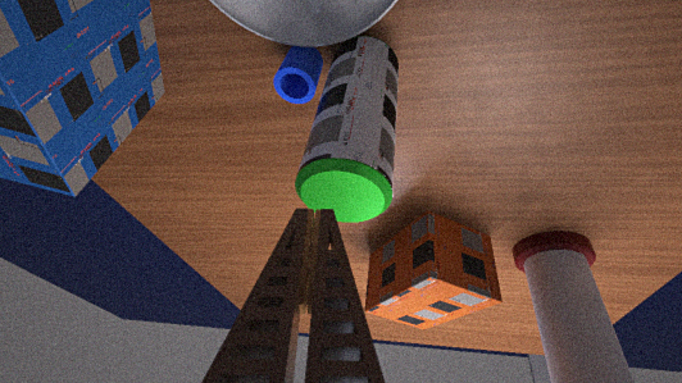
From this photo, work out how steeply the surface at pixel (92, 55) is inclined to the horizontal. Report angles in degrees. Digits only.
90
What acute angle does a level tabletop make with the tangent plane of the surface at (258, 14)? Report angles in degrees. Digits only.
23
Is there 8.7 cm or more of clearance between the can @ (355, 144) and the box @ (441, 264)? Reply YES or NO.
YES
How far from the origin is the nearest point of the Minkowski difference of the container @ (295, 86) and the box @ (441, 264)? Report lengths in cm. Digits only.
21.4
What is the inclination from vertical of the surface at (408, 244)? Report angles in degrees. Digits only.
0
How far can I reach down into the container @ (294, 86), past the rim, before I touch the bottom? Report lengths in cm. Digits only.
3.1
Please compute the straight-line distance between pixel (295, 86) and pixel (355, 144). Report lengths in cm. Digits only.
11.7
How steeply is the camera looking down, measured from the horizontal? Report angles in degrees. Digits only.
37
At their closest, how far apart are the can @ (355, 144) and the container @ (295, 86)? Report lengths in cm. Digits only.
0.7
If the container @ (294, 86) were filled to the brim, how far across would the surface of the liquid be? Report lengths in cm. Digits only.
2.2
